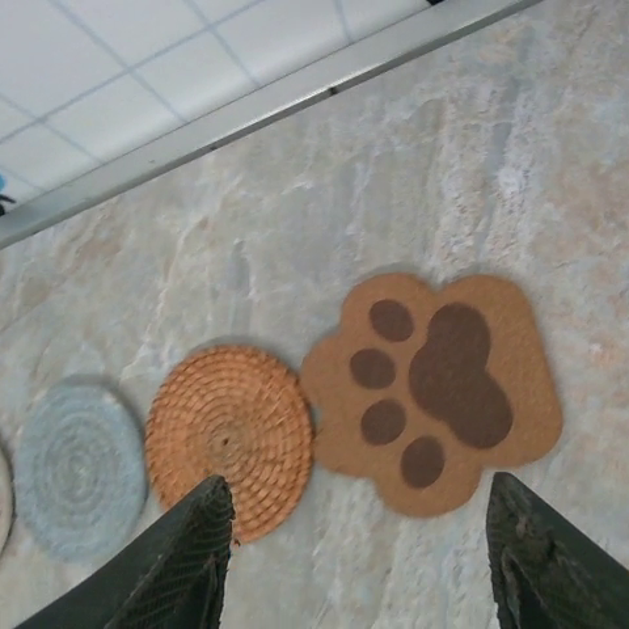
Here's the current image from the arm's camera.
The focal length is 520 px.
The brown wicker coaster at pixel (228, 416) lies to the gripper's left.
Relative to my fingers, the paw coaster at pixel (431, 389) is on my right.
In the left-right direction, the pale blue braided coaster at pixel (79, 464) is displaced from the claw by 169 mm left.
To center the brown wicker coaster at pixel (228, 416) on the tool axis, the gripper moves 70 mm left and 101 mm down.
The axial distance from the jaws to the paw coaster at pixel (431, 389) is 133 mm.
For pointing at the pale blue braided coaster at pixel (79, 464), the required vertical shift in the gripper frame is down.
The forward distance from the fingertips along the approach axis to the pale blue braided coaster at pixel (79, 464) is 168 mm.
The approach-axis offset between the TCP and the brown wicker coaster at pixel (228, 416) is 158 mm.
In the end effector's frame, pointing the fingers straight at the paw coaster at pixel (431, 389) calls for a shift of 36 mm right and 65 mm down.
